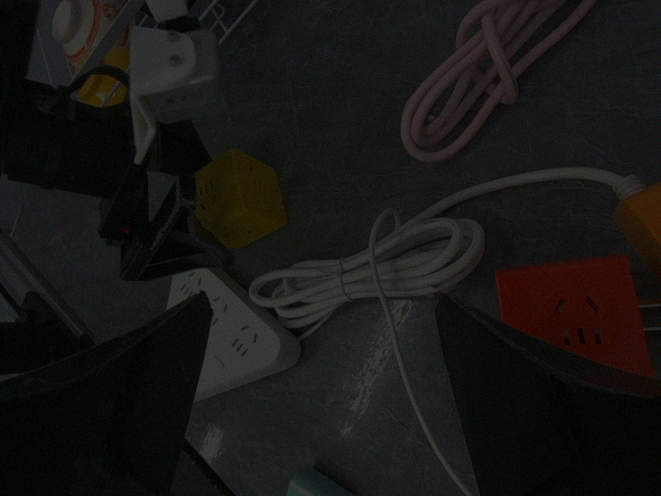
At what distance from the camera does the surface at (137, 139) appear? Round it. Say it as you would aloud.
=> Twenty-three centimetres.
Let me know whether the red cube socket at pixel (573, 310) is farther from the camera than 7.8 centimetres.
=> Yes.
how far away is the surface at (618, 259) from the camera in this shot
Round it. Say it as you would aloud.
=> Eighteen centimetres.
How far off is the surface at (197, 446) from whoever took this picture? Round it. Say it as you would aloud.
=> Thirty-seven centimetres.
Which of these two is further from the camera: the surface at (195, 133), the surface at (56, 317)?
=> The surface at (56, 317).
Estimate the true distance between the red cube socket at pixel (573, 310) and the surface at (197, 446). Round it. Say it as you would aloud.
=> Thirty-four centimetres.
